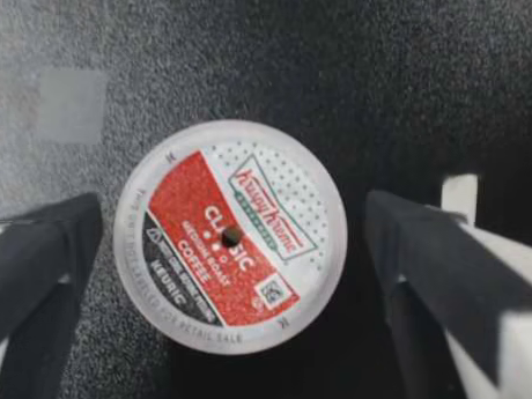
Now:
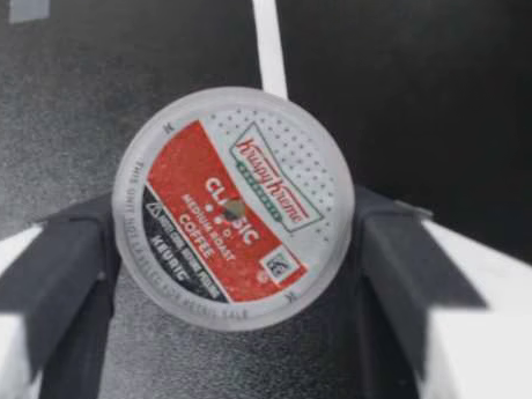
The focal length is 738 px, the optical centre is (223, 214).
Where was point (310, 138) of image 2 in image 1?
moved
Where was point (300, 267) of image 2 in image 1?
moved
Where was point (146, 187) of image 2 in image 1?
moved
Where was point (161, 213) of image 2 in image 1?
moved
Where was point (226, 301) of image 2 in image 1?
moved
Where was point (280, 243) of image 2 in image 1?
moved
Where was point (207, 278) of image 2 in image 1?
moved
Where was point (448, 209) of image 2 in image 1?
out of view
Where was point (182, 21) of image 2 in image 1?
hidden
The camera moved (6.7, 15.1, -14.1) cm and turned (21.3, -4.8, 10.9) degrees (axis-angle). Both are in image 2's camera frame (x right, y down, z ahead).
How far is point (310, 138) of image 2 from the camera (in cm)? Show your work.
Same point in image 1: it moved, so can't triangulate
Depth ~ 11.5 cm
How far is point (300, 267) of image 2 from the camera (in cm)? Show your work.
Same point in image 1: it moved, so can't triangulate
Depth ~ 11.6 cm
